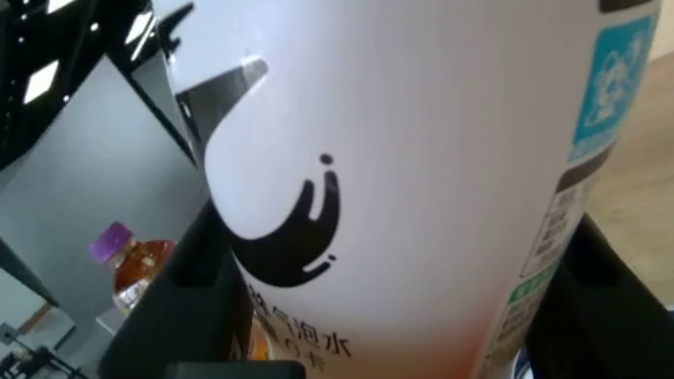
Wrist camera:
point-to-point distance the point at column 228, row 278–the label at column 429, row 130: 52 mm
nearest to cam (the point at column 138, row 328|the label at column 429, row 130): the label at column 429, row 130
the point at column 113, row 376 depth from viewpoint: 67 mm
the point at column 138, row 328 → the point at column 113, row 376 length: 9 mm
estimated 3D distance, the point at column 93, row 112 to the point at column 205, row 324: 698 mm
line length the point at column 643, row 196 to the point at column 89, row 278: 906 mm
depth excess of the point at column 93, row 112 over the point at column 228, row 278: 580 mm
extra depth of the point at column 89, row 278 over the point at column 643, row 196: 572 mm
